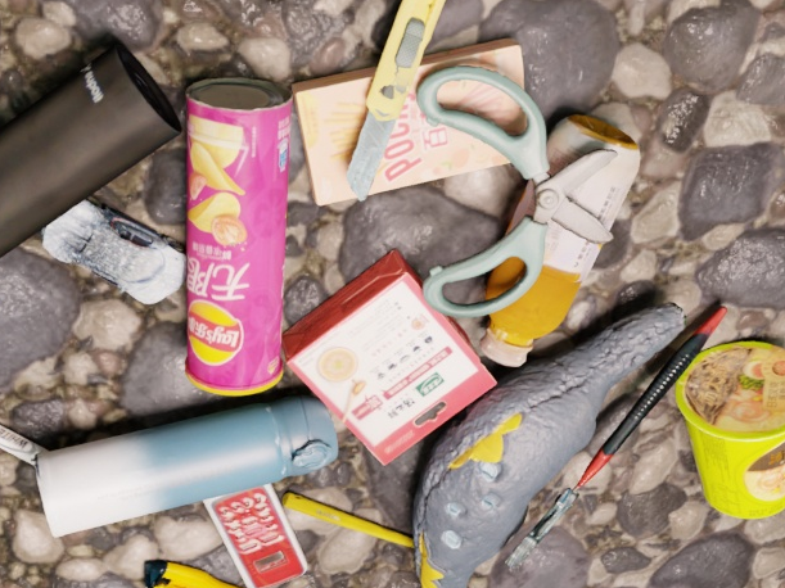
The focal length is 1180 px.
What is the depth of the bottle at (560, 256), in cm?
86.4
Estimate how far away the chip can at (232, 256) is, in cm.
80.7
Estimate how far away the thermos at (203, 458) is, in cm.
88.4
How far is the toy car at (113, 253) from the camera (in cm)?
81.5
